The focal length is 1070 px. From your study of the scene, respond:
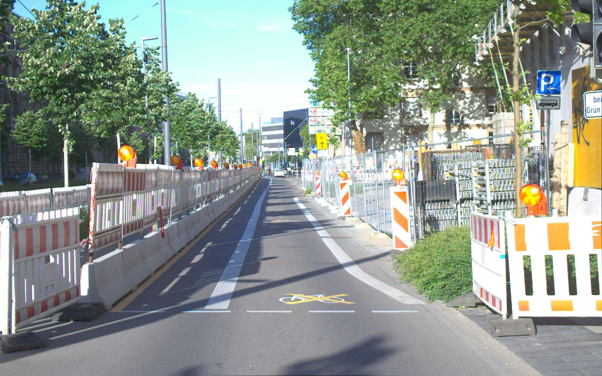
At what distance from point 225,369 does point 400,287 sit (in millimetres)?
6380

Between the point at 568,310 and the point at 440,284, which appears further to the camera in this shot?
the point at 440,284

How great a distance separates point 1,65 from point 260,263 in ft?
17.5

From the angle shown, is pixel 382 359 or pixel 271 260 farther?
pixel 271 260

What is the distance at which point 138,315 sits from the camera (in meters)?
11.5

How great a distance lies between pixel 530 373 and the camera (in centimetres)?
826

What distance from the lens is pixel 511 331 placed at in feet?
32.2

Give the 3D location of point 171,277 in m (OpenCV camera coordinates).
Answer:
(-1.84, 1.35, 15.55)

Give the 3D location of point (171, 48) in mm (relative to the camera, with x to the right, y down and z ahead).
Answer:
(-5486, -5793, 46123)

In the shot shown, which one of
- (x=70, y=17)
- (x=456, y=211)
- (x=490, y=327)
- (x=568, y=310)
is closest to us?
(x=568, y=310)

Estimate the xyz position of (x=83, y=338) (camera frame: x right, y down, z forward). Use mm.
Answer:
(-1993, 1416, 9938)

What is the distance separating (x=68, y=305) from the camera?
10.7m

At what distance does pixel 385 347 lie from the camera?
31.3 feet

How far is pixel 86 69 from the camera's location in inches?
1012

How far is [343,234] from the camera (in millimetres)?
26669

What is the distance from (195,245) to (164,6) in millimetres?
30771

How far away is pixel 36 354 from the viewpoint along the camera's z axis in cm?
904

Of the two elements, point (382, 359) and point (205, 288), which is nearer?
point (382, 359)

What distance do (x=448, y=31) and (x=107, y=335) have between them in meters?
72.0

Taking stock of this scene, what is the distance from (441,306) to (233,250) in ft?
30.2

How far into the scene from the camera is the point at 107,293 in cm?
1166

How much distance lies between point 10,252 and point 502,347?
440cm

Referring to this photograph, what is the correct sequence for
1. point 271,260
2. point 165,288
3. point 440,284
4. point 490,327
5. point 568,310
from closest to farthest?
point 568,310 < point 490,327 < point 440,284 < point 165,288 < point 271,260
